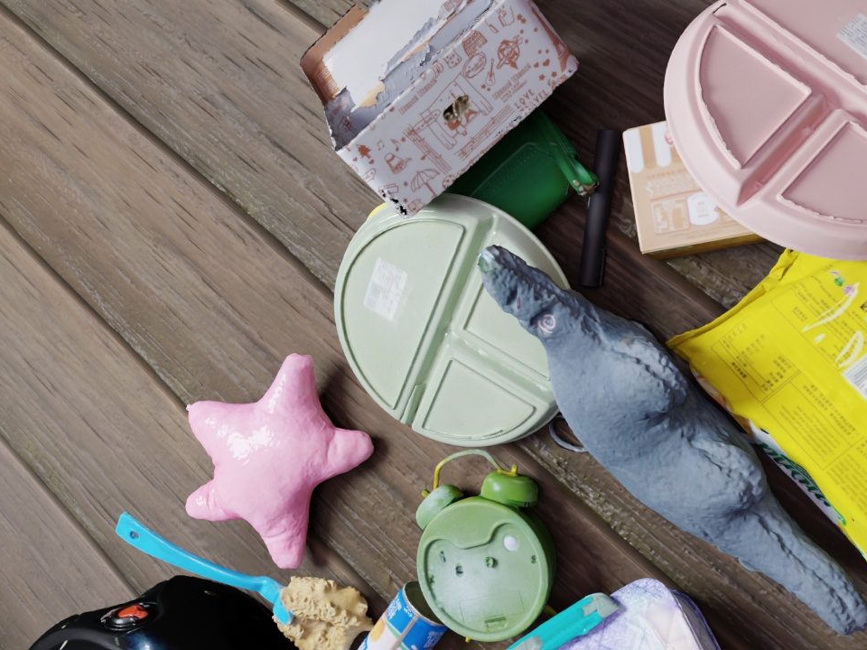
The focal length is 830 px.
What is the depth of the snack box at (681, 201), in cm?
63.1
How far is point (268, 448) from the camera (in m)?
0.745
